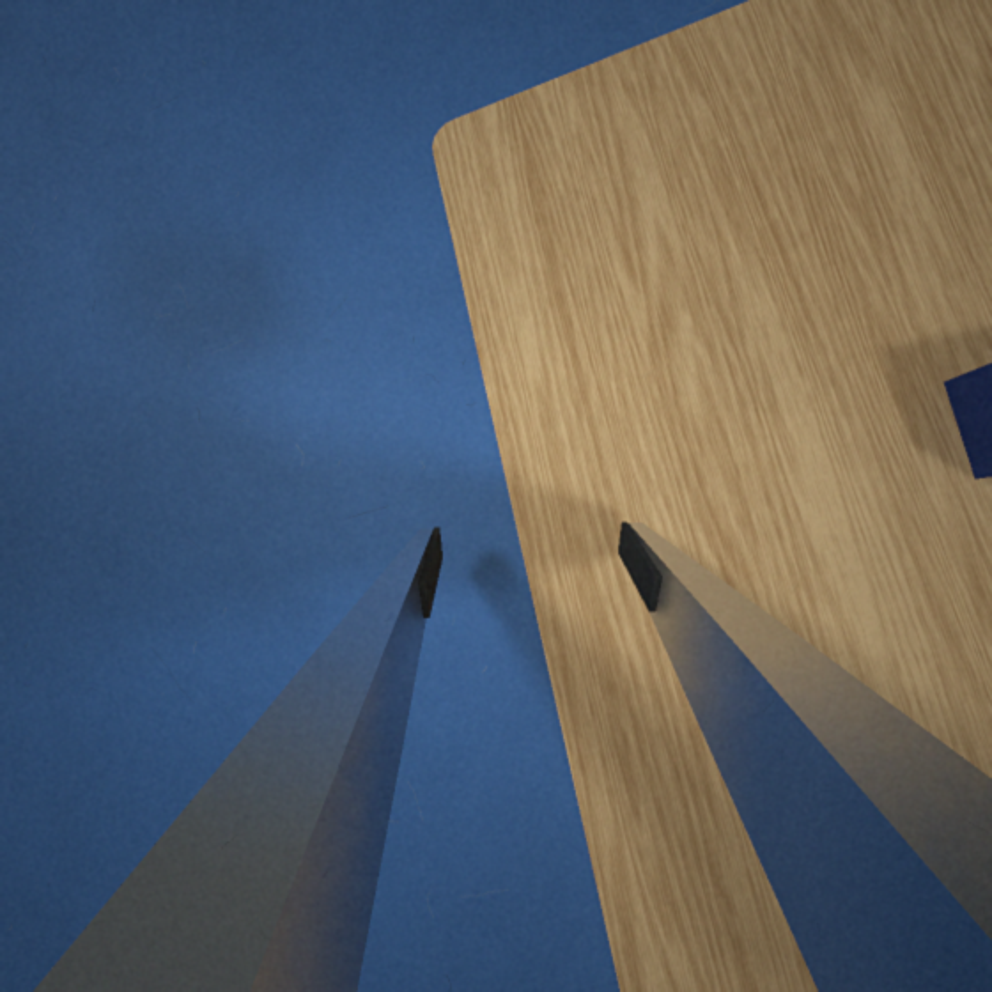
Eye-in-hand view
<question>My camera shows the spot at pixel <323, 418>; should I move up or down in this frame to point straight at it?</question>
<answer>up</answer>
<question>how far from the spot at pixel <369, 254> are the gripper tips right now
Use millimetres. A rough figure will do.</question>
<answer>140 mm</answer>
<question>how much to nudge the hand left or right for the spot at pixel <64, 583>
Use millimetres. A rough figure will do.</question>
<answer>211 mm left</answer>
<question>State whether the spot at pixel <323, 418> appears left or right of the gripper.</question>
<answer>left</answer>
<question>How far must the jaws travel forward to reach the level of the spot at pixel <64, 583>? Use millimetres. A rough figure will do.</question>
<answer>32 mm</answer>
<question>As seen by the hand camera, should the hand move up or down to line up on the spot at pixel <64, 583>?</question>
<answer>down</answer>
